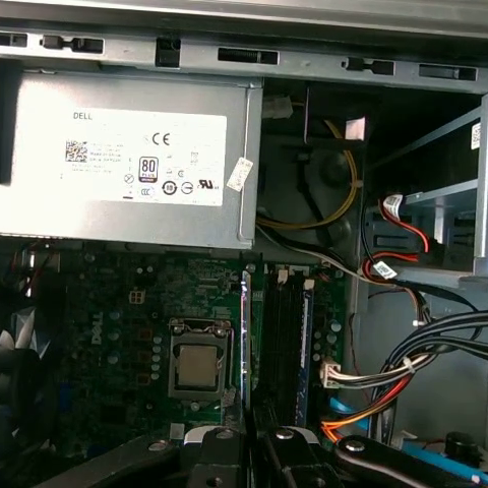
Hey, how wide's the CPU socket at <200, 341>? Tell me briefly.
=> The CPU socket at <200, 341> measures 5 cm across.
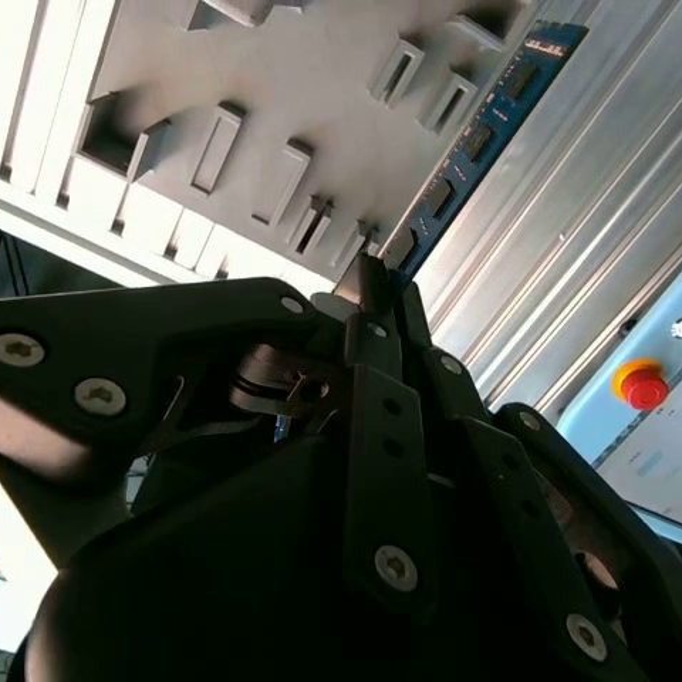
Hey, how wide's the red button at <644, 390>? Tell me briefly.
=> The red button at <644, 390> measures 3 cm across.
